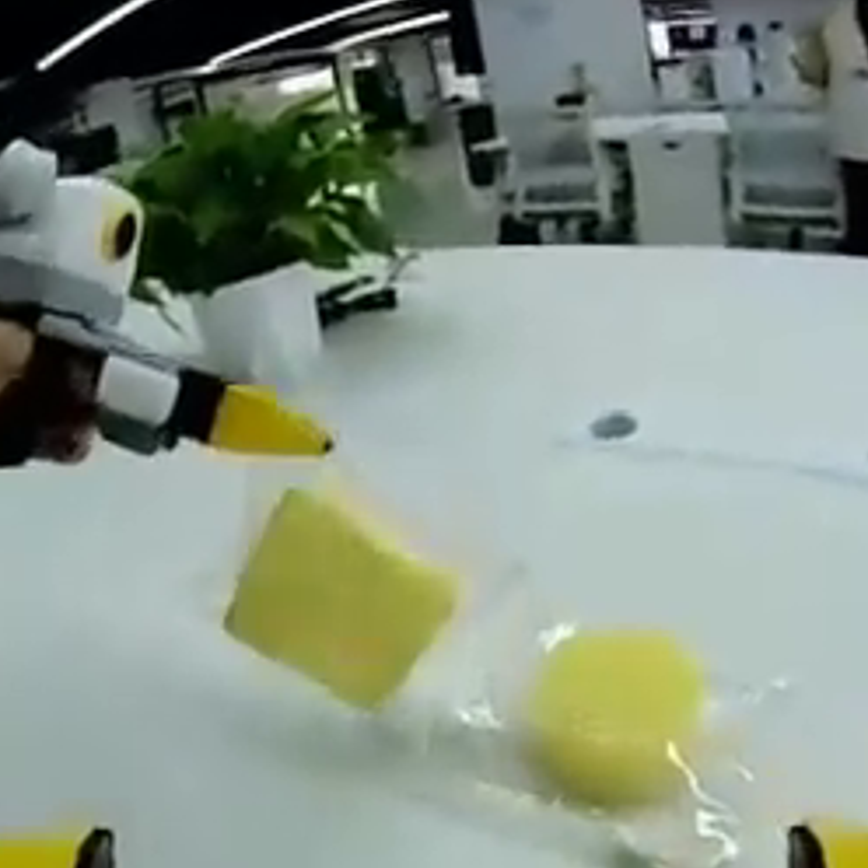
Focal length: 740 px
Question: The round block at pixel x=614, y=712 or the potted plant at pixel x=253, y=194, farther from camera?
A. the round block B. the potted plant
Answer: B

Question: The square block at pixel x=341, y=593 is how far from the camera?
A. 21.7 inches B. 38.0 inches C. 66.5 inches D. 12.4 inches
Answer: D

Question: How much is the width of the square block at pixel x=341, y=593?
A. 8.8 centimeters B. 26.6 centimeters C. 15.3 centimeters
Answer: A

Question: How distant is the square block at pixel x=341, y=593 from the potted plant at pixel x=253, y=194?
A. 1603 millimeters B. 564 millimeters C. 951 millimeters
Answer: B

